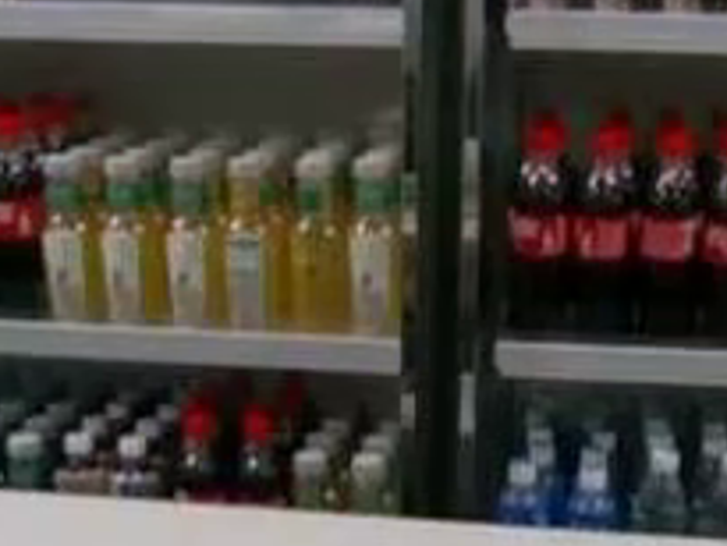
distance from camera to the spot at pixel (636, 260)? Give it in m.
1.302 metres
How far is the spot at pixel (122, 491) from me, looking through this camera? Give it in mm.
1432 millimetres
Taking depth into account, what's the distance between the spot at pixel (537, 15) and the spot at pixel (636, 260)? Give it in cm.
28.3 centimetres
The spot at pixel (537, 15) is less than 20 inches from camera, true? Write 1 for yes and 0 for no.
0
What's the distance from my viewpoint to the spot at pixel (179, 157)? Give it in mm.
1469 millimetres
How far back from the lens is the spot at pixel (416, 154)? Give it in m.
1.215 metres
